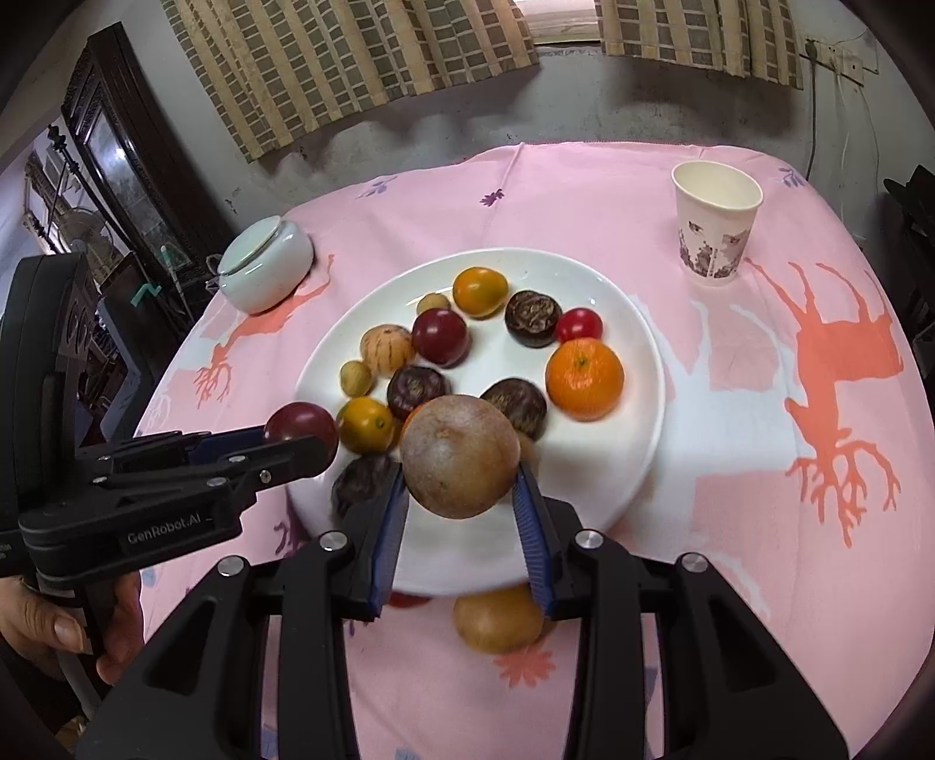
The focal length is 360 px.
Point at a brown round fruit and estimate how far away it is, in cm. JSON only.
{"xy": [459, 463], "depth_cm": 10.4}
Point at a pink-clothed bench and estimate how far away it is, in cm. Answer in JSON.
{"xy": [731, 467], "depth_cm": 16.2}
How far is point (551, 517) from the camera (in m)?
0.092
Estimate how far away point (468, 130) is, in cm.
78.0
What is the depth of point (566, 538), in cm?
8.3
